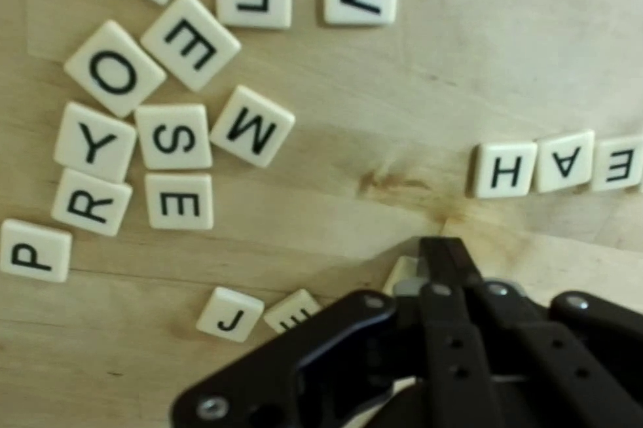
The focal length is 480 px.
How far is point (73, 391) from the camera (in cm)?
18.5
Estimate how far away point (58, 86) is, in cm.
12.9
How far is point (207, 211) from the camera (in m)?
0.149
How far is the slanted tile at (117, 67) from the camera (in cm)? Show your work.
Real span ≈ 1.8 cm
Opposite edges: (91, 94), (139, 47)
Span in pixels = sqrt((139 - 91)^2 + (94 - 47)^2) = 67 px
Depth = focal length * real span / span in pixels = 480 * 1.8 / 67 = 12.9 cm
